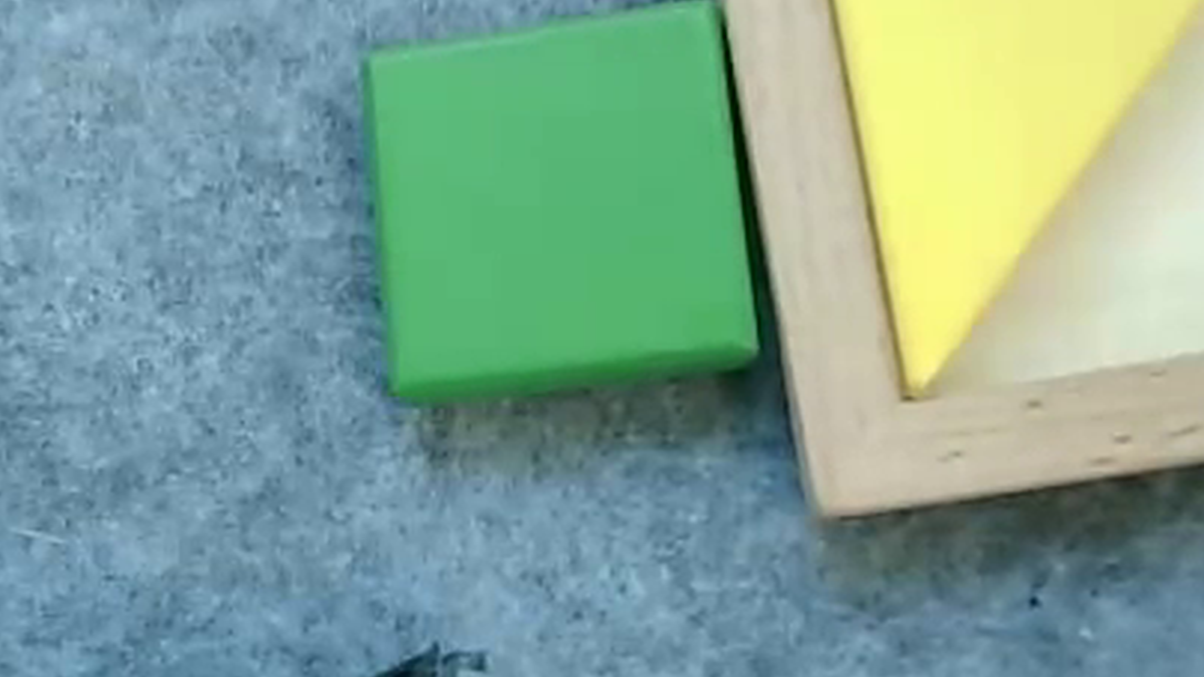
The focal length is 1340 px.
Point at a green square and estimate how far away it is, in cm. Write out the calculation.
Pixel: (558, 177)
Edge pixels: (535, 32), (578, 387)
Size in pixels = sqrt((578 - 535)**2 + (387 - 32)**2) = 358 px
Physical size ~ 3.3 cm
Depth = focal length * physical size / size in pixels = 1340 * 3.3 / 358 = 12.4 cm
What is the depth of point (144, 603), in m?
0.135
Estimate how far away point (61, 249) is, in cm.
14.0
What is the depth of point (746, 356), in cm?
12.2
